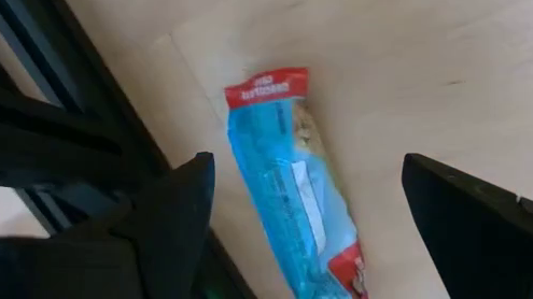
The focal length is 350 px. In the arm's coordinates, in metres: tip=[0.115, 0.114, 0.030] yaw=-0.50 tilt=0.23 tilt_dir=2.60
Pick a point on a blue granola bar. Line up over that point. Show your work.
Blue granola bar: pixel (291, 185)
Going straight down, the gripper lands at: (318, 137)
Gap right in the picture ≈ -0.008 m
Gap up in the picture ≈ -0.017 m
Picture right, in the arm's axes = (cos(yaw), sin(yaw)) = (cos(-0.50), sin(-0.50)) = (0.878, -0.479)
Picture up, in the arm's axes = (-sin(yaw), cos(yaw)) = (0.479, 0.878)
Move = gap right × picture right + gap up × picture up = -0.008 × (0.878, -0.479) + (-0.017) × (0.479, 0.878) = (-0.015, -0.011) m
Goal = tip + move = (0.115, 0.114) + (-0.015, -0.011) = (0.100, 0.103) m
Distance to move = √((-0.015)² + (-0.011)²) = 0.019 m
Already lined up (within 0.02 m)? 0.019 < 0.02, so yes
